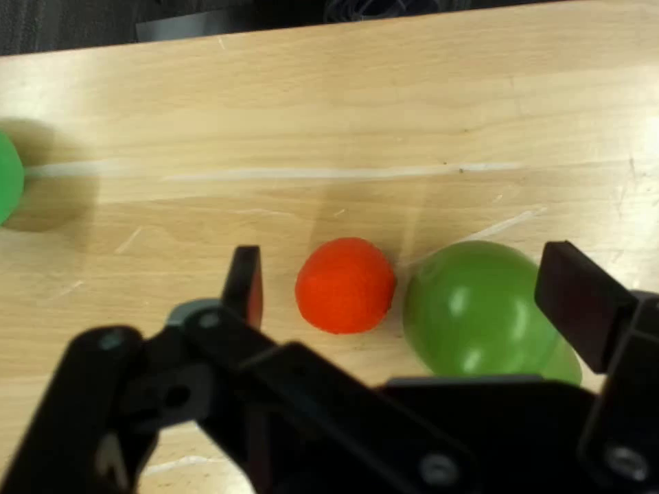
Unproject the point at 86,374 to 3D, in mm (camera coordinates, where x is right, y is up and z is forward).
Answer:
(-44, -23, 92)

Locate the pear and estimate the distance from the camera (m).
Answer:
[482,309], 0.197 m

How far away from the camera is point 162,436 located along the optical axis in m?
0.268

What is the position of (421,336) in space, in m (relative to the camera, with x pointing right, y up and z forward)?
(0.038, -0.037, 0.210)

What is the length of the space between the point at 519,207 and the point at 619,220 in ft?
0.161

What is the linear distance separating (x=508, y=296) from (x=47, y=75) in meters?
0.237

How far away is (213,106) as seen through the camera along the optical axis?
0.245 meters

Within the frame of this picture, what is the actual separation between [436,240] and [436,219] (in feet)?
0.035

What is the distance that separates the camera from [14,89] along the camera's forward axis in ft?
0.813

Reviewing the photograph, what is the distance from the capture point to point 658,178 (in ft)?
0.796

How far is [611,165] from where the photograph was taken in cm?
24.2

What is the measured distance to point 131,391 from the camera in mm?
97

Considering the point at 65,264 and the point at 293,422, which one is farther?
the point at 65,264

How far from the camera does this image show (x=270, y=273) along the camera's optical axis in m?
0.255

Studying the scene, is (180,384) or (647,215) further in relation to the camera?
(647,215)

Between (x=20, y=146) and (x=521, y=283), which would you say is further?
(x=20, y=146)

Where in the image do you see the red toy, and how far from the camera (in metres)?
(344, 284), 0.210 metres

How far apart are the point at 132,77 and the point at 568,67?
20.8 centimetres

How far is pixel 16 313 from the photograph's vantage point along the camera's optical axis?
26.2 centimetres
